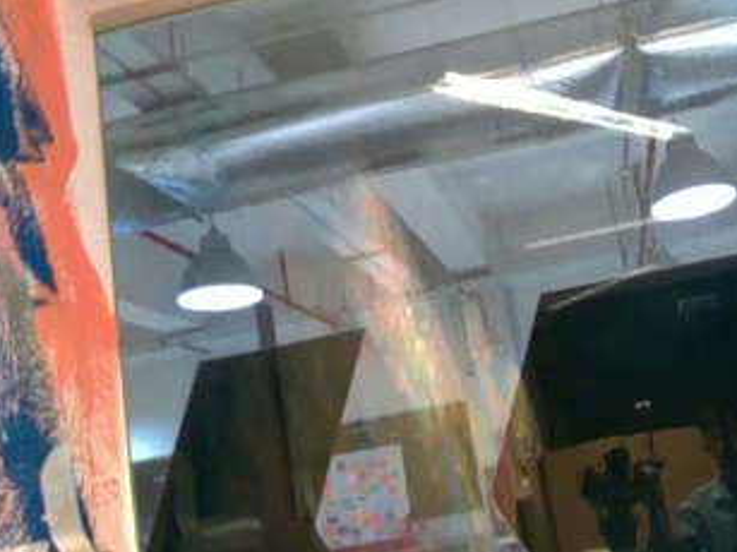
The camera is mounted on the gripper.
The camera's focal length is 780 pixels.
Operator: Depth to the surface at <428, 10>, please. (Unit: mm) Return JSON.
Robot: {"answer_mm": 948}
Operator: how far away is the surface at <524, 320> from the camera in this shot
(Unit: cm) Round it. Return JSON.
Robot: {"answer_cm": 86}
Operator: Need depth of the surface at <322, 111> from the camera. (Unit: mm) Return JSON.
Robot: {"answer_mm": 974}
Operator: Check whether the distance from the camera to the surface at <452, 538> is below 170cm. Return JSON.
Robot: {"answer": true}
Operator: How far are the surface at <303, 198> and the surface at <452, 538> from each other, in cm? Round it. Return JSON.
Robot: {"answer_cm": 43}
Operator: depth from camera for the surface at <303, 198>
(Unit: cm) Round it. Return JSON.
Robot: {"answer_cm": 97}
